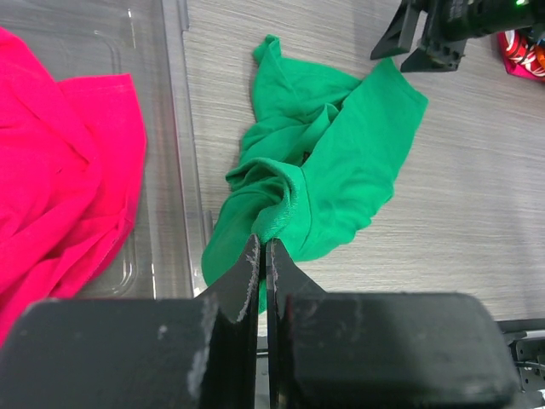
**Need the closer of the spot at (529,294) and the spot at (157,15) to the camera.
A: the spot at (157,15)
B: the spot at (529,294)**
A: the spot at (157,15)

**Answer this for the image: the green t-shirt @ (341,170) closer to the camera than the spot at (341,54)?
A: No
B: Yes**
B: Yes

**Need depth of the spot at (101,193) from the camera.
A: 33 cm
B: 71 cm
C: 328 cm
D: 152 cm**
A: 33 cm

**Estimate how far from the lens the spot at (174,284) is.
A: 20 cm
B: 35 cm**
B: 35 cm

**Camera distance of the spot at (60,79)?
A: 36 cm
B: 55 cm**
A: 36 cm

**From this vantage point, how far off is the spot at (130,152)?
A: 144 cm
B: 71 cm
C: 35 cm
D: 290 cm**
C: 35 cm

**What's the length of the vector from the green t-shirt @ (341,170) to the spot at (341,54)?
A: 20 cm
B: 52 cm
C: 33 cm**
A: 20 cm

